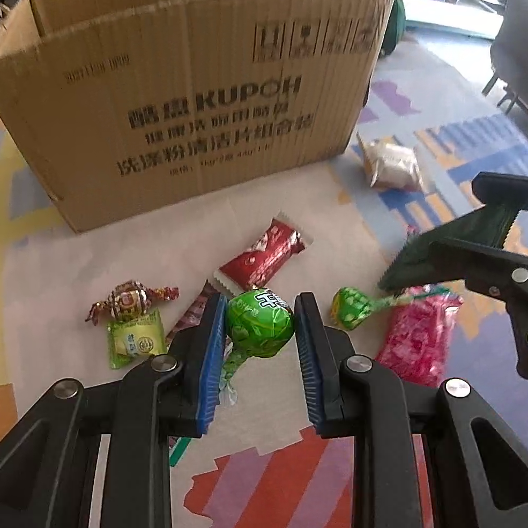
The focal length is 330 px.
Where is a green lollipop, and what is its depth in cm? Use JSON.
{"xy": [259, 322], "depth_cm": 10.8}
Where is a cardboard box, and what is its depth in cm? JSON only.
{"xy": [143, 85], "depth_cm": 14.9}
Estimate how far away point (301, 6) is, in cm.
14.3
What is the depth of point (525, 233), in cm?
24.3
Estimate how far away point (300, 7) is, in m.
0.143
